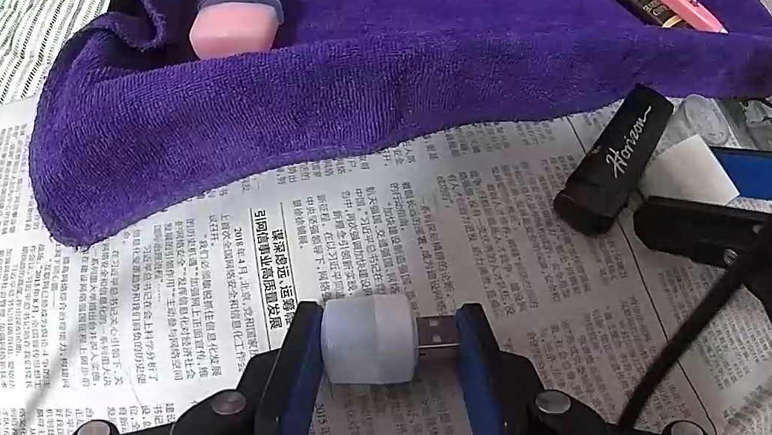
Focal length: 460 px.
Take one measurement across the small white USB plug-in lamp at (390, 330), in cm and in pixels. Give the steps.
Actual size ≈ 2.3 cm
Opposite edges: (390, 293), (390, 384)
Size in the image = 384 - 293 = 91 px
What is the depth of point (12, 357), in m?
0.107
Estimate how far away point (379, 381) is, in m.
0.108
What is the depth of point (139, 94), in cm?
11.9
